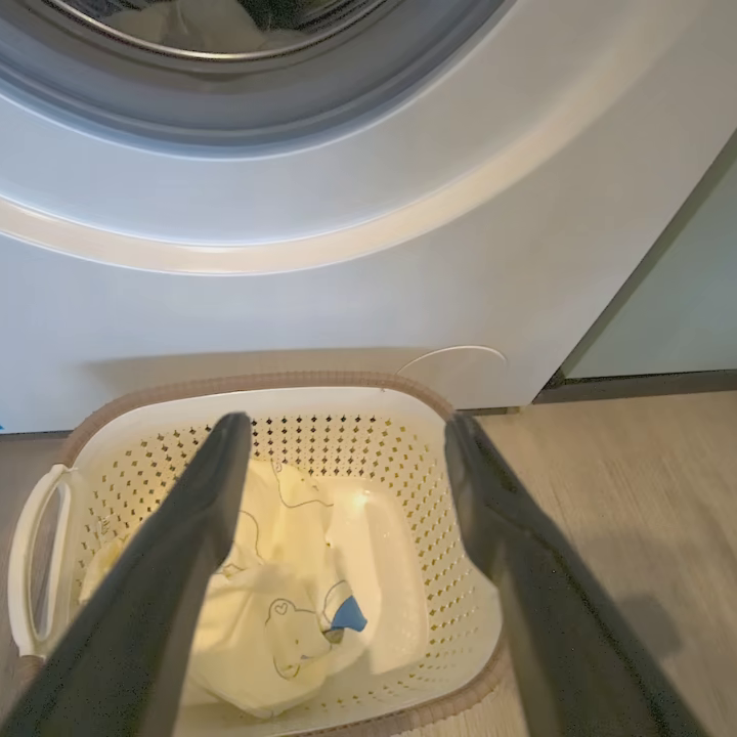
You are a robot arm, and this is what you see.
### Is a left pan the correct fix for the white handle being off-centre?
yes

### Rotate the picture 90 degrees anticlockwise: which edge, top or bottom, is the white handle now closer to?
bottom

